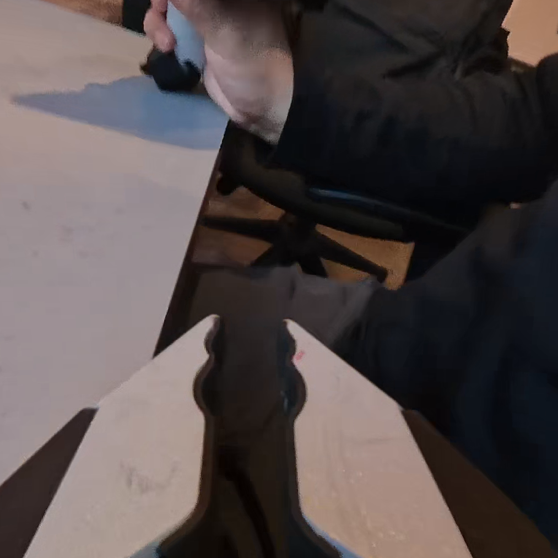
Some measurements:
> Which is at a greater distance from the camera, the surface at [232, 211] or the surface at [434, 12]?
The surface at [232, 211].
> Which is at a greater distance from the camera, the surface at [478, 47] or the surface at [57, 428]?
The surface at [478, 47].
> Which is at a greater distance from the camera, the surface at [491, 424] or the surface at [21, 324]?
The surface at [491, 424].
